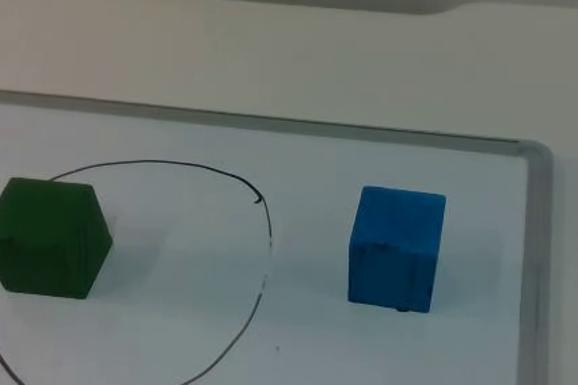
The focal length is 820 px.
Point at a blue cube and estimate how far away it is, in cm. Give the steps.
Position in the image: (398, 225)
Endpoints: (385, 307), (402, 190)
Apparent span = sqrt((402 - 385)**2 + (307 - 190)**2) = 118 px
Physical span ~ 7.0 cm
Distance from the camera = focal length * physical span / apparent span = 820 * 7.0 / 118 = 48.6 cm
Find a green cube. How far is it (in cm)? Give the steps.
Position in the image: (45, 237)
Endpoints: (39, 293), (50, 181)
Apparent span = sqrt((50 - 39)**2 + (293 - 181)**2) = 113 px
Physical span ~ 6.6 cm
Distance from the camera = focal length * physical span / apparent span = 820 * 6.6 / 113 = 47.9 cm
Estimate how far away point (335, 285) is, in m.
0.507
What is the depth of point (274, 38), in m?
0.698
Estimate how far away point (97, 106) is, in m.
0.628
